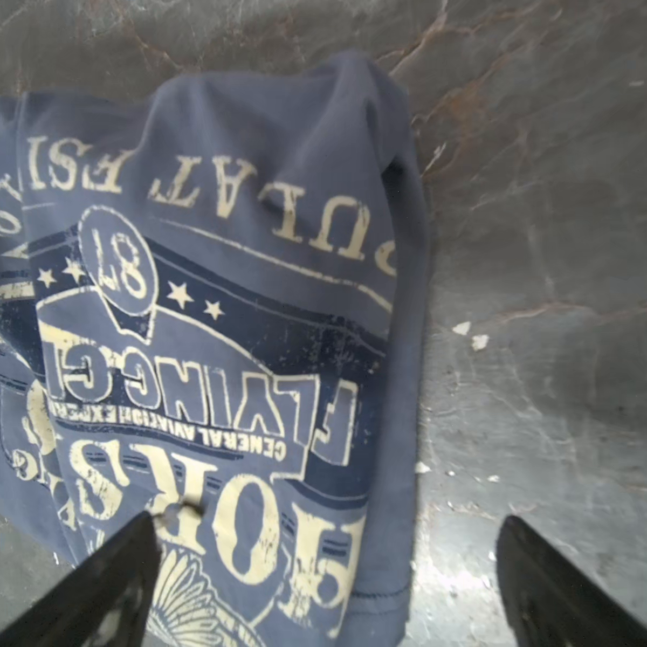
[INFO] sideways offset of the cloth @ [180, 295] from fingertips: left by 5.3 cm
[INFO] the cloth @ [180, 295] ahead of fingertips along the tool axis: 5.8 cm
[INFO] gripper-frame vertical shift to the cloth @ [180, 295]: up by 3.7 cm
